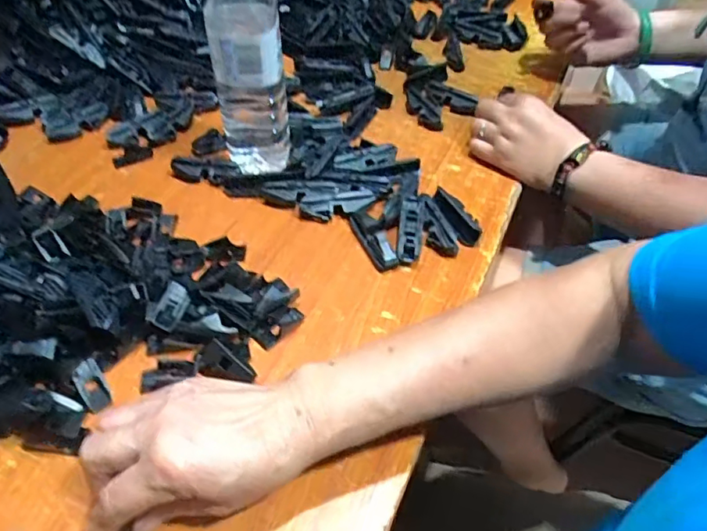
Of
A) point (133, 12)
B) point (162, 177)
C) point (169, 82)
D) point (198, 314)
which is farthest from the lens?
point (133, 12)

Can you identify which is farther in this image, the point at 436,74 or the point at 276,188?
the point at 436,74

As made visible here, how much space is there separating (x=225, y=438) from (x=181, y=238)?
257 mm

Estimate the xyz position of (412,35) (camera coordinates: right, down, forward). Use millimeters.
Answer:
(86, -331, 785)

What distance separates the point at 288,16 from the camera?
2.547 ft

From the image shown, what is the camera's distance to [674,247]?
0.303m

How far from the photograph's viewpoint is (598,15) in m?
0.679

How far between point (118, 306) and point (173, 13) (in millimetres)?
490

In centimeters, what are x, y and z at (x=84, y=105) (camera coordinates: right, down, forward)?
(-31.4, -18.6, 63.7)

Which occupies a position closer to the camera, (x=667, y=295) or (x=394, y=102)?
(x=667, y=295)

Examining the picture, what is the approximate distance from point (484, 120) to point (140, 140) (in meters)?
0.377

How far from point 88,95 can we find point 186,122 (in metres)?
0.132

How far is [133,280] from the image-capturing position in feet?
1.429

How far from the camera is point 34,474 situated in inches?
14.00

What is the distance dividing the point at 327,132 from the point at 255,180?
0.111 meters

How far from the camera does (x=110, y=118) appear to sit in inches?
25.30

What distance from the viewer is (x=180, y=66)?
0.692 meters

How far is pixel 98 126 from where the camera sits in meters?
0.626

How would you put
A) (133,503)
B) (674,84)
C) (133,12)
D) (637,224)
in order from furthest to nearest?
(674,84) > (133,12) > (637,224) > (133,503)

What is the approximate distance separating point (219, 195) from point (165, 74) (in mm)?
233

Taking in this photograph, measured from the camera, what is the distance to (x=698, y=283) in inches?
11.12

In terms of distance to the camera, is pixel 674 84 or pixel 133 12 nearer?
pixel 133 12

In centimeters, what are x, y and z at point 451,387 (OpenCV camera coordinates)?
(5.8, 7.3, 32.6)
